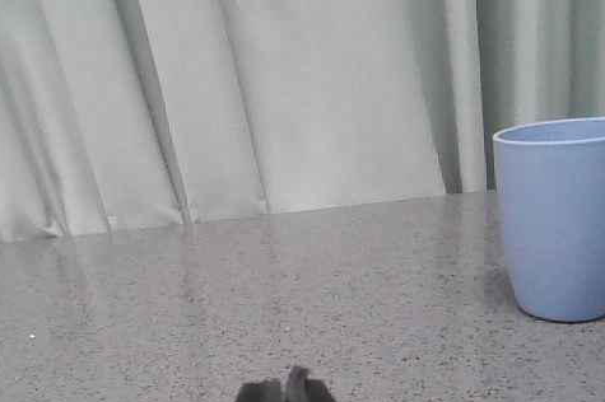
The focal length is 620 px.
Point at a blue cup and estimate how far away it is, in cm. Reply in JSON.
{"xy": [569, 177], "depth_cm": 31.8}
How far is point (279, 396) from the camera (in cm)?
11.1
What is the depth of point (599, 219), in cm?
32.7
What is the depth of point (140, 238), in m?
0.67
